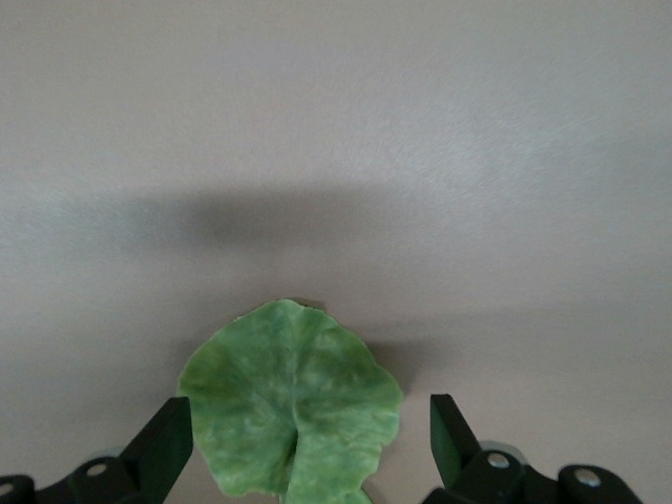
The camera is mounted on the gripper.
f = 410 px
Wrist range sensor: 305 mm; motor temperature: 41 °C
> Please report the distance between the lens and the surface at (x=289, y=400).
about 21.8 centimetres
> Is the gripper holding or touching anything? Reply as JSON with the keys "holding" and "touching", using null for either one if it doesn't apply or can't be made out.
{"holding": null, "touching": null}
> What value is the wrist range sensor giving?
305 mm
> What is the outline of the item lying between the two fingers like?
It is roughly rounded, with a slightly wavy edge.
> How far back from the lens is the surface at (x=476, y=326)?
about 21.2 centimetres
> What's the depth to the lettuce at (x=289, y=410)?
about 21.9 centimetres
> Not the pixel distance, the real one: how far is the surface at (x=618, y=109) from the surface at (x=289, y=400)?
about 22.1 centimetres
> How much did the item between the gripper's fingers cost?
Can't tell from the photo.
